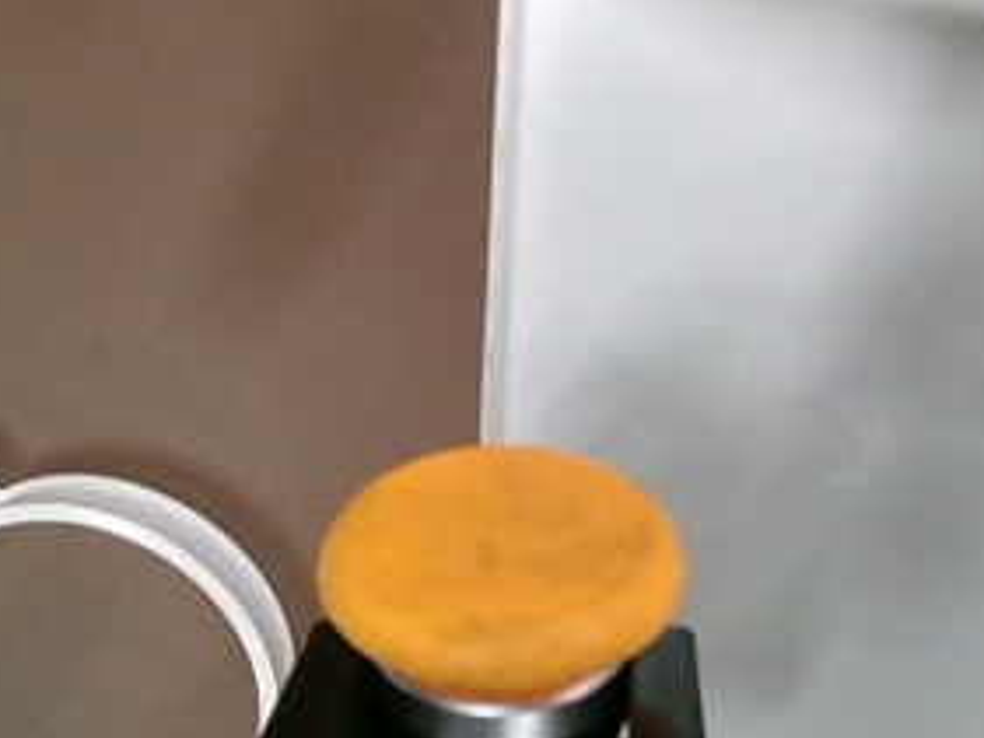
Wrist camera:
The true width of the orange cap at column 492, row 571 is 3.7 cm.
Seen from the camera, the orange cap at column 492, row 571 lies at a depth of 13.7 cm.
